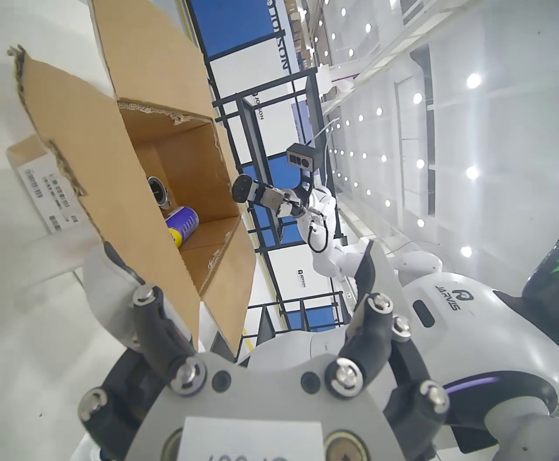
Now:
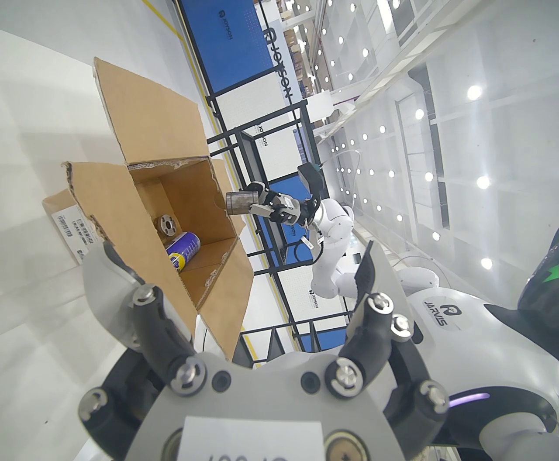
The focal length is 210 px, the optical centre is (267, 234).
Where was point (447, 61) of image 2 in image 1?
[450, 46]
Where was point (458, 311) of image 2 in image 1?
[470, 297]
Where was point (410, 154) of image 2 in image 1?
[404, 139]
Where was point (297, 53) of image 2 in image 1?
[296, 22]
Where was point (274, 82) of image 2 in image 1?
[272, 50]
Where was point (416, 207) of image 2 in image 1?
[405, 194]
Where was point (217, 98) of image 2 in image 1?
[211, 62]
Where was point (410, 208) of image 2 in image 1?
[398, 194]
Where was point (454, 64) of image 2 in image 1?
[457, 50]
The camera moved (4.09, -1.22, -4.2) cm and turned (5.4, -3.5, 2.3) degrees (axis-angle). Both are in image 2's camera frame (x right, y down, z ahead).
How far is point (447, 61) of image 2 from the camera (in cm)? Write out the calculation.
Same point in image 1: (450, 46)
Lens distortion: too large to triangulate
Estimated depth ~ 336.9 cm
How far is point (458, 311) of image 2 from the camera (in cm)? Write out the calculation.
Same point in image 1: (470, 297)
Lens distortion: too large to triangulate
Estimated depth ~ 37.1 cm
